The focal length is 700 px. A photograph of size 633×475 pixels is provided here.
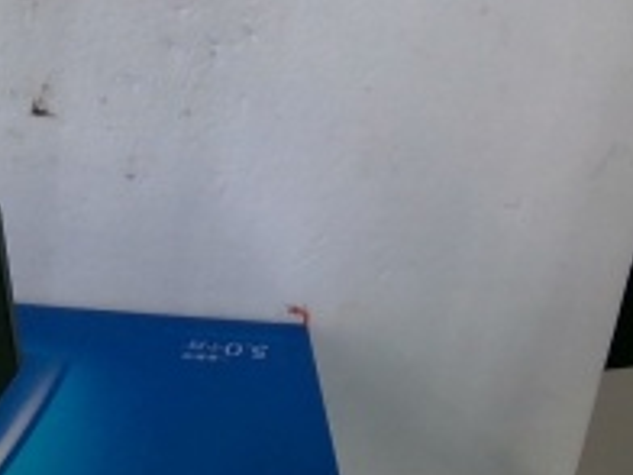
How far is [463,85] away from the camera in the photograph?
283mm

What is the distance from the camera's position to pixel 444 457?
0.339 metres

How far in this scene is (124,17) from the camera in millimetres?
259

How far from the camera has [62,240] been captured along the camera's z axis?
11.13 inches

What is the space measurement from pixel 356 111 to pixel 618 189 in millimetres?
120

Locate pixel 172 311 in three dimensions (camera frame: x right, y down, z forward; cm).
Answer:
(-6.2, 3.2, 29.8)

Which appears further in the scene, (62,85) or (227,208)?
(227,208)

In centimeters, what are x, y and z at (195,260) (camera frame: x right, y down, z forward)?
(-5.1, 0.9, 29.2)

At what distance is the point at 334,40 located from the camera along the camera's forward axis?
272mm

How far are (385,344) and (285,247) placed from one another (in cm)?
6.5

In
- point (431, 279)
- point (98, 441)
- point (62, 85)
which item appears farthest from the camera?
point (431, 279)

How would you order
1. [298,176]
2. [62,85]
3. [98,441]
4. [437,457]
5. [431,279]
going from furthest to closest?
[437,457], [431,279], [298,176], [62,85], [98,441]

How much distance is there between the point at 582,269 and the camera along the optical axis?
0.316 m

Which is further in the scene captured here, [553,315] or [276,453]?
[553,315]

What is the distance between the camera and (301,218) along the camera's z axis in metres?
0.292

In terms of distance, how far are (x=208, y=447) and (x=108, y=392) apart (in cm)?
4.4

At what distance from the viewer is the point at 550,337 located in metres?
0.326

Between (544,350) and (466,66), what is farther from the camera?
(544,350)

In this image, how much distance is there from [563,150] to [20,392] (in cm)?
22.9

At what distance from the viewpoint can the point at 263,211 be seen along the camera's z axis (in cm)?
28.9

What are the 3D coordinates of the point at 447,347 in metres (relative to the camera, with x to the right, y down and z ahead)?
(0.058, 0.049, 0.320)

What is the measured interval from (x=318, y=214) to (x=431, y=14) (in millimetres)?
91

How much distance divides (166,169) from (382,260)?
9.9 cm
